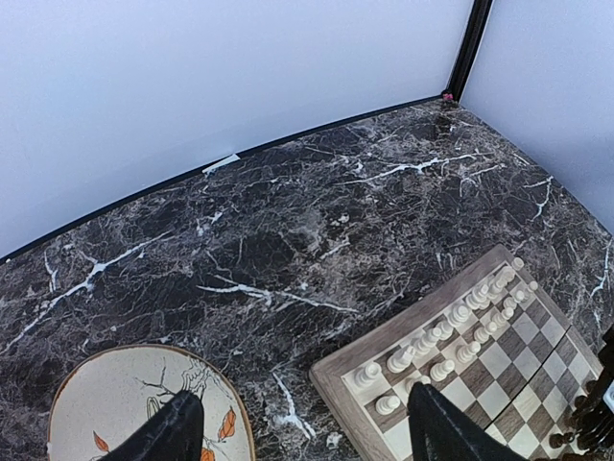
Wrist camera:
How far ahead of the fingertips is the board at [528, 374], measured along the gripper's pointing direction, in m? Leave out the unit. 0.117
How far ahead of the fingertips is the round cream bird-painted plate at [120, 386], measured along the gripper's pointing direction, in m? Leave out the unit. 0.109
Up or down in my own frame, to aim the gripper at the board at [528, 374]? down
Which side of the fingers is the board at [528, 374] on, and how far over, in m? right by 0.232
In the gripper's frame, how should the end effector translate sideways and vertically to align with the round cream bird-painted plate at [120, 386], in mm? left by 169, down by 147
